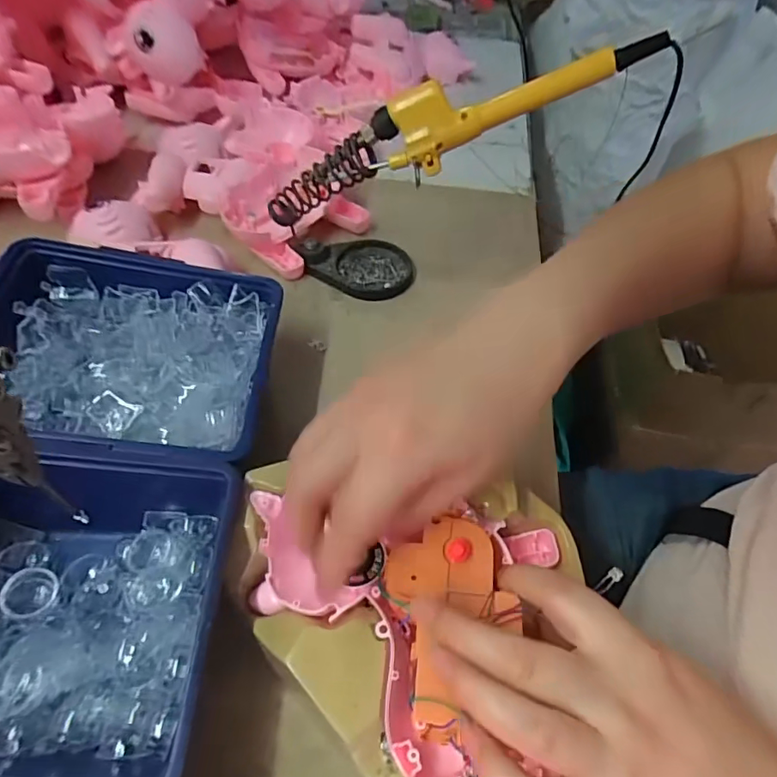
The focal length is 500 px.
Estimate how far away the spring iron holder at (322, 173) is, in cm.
36.8
